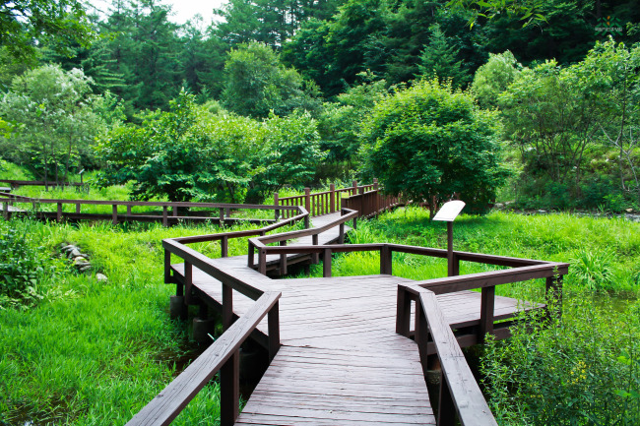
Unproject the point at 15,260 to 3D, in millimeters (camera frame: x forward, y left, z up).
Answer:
(6859, 4821, -748)

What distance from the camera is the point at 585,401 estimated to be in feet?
8.45

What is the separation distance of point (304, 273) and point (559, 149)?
14432mm

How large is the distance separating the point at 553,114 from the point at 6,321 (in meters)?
18.4

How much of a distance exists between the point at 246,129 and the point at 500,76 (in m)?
14.9

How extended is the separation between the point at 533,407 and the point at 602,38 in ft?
99.0

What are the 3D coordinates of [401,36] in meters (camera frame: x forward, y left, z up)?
(35.38, -6.63, 14.38)

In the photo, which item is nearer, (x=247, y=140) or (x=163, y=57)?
(x=247, y=140)

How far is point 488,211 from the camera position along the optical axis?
49.2ft

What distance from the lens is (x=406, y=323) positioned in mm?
4004

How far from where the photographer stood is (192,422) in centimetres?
342

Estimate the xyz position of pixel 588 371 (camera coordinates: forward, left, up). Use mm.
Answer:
(2574, -1593, -941)

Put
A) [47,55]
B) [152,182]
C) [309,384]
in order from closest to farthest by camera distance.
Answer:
1. [309,384]
2. [152,182]
3. [47,55]

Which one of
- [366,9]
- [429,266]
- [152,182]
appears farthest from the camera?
[366,9]

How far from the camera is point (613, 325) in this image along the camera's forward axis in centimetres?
314

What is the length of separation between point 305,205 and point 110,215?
19.9 feet

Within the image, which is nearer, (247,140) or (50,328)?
(50,328)

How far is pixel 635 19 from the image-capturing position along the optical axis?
25438 mm

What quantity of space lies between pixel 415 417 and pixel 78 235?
31.2 feet

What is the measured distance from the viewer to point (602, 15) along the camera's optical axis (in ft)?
89.6

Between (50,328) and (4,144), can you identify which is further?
(4,144)

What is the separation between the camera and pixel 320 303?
16.9 ft

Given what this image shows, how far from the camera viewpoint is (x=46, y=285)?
22.8ft
